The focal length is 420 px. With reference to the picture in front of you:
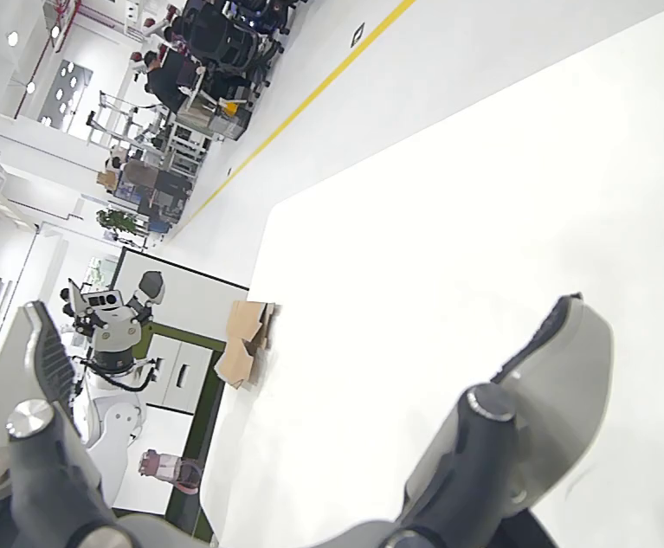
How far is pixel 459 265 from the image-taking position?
0.367 metres

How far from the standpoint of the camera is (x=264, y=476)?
0.549 metres

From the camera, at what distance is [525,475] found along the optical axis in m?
0.079

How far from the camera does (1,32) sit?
5164 millimetres

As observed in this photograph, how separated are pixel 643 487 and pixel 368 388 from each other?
24.5 centimetres

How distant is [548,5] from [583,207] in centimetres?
132.4

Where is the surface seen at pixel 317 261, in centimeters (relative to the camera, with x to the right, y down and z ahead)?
(-2.5, -2.0, 60.9)

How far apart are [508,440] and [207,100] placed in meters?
4.606

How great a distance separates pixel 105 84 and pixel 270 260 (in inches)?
273.36

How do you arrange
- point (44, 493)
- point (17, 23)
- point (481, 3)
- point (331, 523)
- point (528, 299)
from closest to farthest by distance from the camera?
1. point (44, 493)
2. point (528, 299)
3. point (331, 523)
4. point (481, 3)
5. point (17, 23)

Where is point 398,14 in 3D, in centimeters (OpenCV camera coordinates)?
(34.6, -136.0, 214.7)

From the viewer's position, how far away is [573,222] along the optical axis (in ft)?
0.945

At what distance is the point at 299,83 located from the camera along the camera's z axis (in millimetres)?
3265

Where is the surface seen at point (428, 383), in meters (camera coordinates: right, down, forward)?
(0.080, 0.092, 0.356)

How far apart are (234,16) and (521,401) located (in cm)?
449.0

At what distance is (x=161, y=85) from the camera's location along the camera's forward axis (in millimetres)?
3872

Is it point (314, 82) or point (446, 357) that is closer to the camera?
point (446, 357)

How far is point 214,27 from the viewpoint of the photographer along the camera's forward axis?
3.661 m

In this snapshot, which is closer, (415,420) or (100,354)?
(415,420)

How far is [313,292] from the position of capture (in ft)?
1.934

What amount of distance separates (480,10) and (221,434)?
168.6 cm

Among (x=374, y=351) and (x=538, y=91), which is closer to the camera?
(x=538, y=91)

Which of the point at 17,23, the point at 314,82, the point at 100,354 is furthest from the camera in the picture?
the point at 17,23
